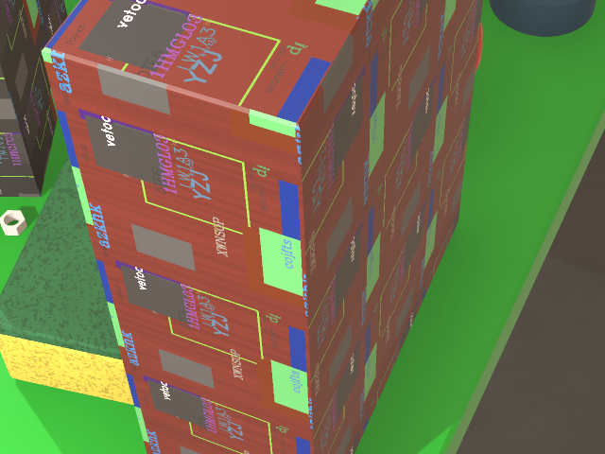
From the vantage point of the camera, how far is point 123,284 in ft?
1.214

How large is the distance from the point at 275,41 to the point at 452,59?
0.133 metres

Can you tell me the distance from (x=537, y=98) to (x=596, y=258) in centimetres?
84.0

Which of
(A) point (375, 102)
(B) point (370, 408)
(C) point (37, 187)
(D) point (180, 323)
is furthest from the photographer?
(C) point (37, 187)

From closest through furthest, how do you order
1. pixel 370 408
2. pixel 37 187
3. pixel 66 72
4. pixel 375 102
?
pixel 66 72 → pixel 375 102 → pixel 370 408 → pixel 37 187

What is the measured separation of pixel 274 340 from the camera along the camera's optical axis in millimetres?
359

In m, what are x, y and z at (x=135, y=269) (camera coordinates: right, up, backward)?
(-0.047, -0.012, -0.360)

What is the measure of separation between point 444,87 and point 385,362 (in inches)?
4.34

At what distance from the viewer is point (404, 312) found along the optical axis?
47.9 cm

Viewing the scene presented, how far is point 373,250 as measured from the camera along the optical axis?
395 millimetres

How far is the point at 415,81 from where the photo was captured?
1.239ft

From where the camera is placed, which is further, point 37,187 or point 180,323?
point 37,187

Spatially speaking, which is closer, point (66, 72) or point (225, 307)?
point (66, 72)

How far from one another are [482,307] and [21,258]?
0.180 m

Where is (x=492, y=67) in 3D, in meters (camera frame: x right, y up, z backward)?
(0.087, 0.073, -0.590)

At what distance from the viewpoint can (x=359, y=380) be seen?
17.23 inches

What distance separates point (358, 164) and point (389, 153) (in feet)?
0.110

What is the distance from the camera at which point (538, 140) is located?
563 millimetres

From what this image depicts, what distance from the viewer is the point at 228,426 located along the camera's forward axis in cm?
41.3

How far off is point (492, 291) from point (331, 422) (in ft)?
0.415

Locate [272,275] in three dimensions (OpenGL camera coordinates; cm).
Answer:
(-0.8, -1.3, -33.3)

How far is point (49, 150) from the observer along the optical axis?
0.564 meters
